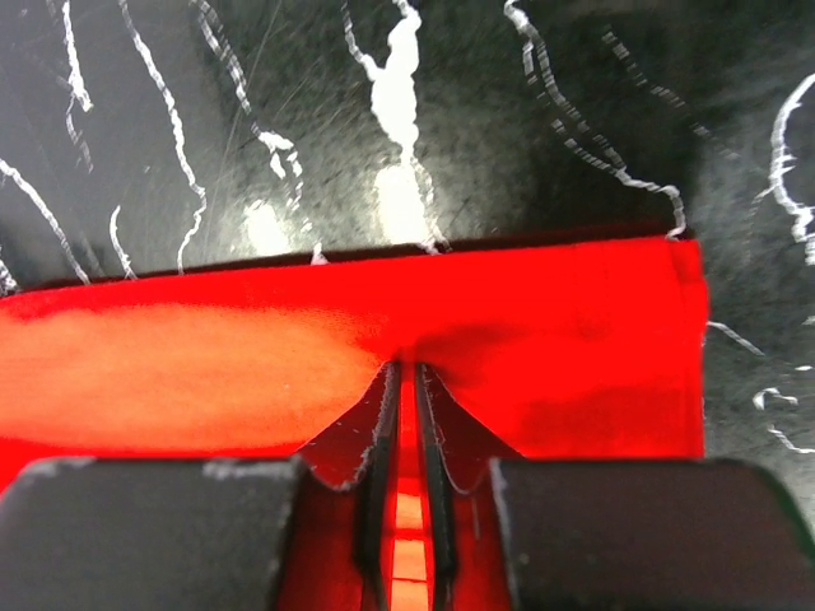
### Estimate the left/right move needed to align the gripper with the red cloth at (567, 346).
For the red cloth at (567, 346): 4.1 cm to the right.

